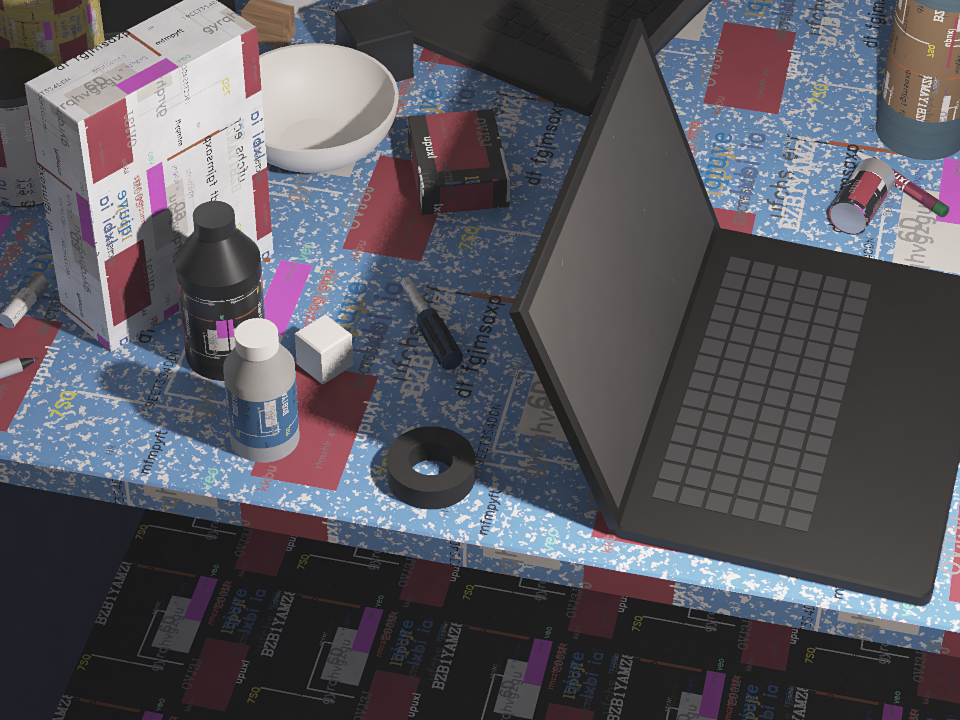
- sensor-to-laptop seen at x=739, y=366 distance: 1.72 metres
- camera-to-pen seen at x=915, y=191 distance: 1.87 metres
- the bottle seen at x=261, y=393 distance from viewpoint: 1.62 metres
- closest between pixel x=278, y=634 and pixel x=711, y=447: Pixel x=711, y=447
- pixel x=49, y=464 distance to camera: 1.67 metres
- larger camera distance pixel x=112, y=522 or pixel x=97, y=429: Pixel x=112, y=522
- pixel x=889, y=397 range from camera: 1.70 metres
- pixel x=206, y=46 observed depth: 1.65 metres
